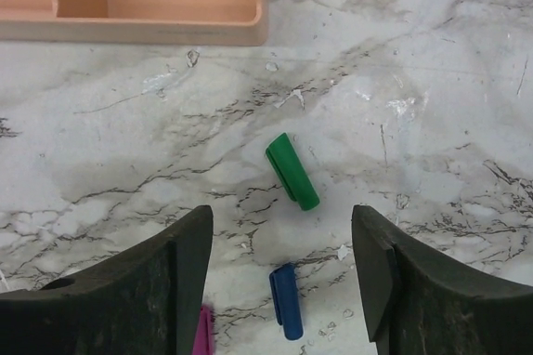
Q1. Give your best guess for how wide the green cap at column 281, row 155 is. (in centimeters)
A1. 1.3 centimeters

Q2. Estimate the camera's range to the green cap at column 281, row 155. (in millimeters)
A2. 188 millimeters

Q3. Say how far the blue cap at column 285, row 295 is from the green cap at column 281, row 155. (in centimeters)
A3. 7.6 centimeters

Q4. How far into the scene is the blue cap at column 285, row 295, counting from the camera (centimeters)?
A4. 19.8 centimeters

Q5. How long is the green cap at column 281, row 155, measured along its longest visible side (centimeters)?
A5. 4.1 centimeters

